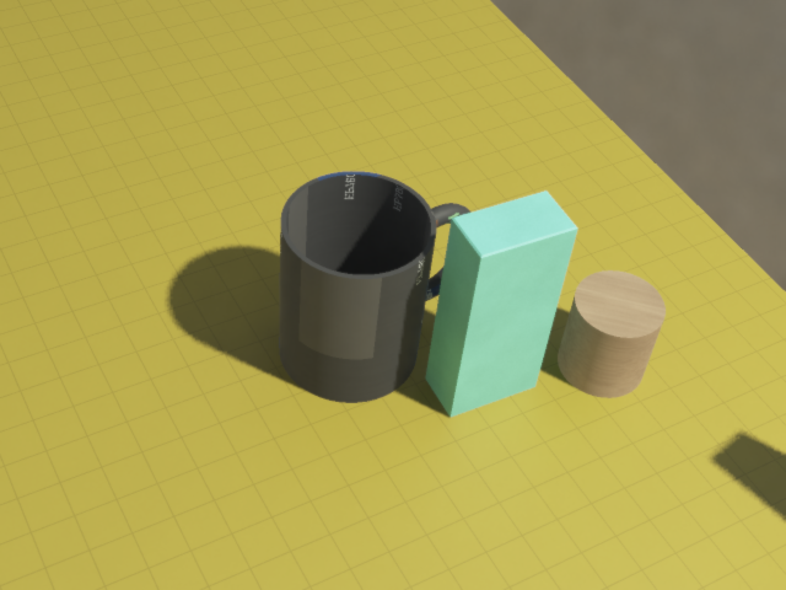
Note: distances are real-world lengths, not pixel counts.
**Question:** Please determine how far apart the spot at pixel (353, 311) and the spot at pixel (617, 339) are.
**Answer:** 13.1 centimeters

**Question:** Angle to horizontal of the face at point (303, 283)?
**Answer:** 90°

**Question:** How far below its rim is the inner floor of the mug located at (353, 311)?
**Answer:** 8.6 centimeters

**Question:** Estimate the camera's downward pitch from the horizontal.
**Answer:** 47°

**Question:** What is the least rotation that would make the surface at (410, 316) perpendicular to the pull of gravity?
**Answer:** 89°

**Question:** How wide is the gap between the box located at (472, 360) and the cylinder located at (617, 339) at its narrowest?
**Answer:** 1.8 centimeters

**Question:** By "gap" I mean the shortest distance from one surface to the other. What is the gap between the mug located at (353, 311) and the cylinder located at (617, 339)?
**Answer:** 5.6 centimeters

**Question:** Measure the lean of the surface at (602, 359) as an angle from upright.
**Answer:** 0°

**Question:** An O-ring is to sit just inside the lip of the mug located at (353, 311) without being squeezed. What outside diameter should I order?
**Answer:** 6.7 centimeters

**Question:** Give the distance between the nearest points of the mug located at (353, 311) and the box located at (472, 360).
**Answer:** 0.7 centimeters

